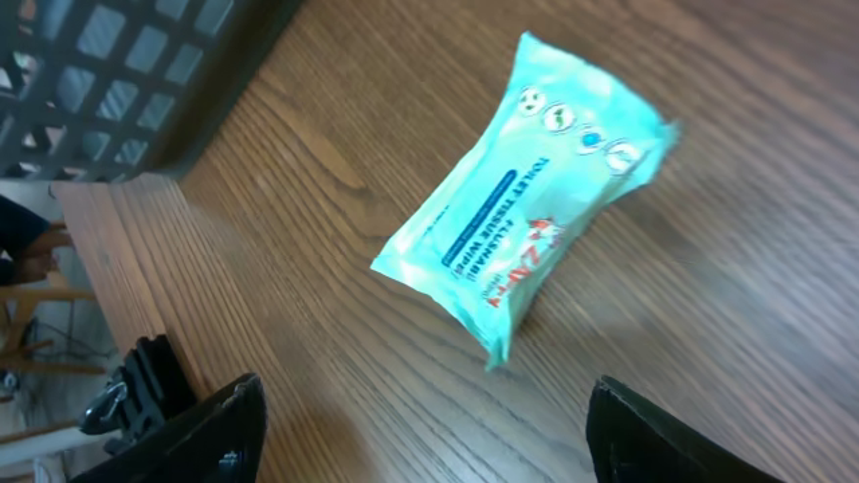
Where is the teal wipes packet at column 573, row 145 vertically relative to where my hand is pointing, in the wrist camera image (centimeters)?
up 3.4

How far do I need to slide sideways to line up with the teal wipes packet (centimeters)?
right 5.8

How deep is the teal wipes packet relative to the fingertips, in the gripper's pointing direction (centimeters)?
9.9

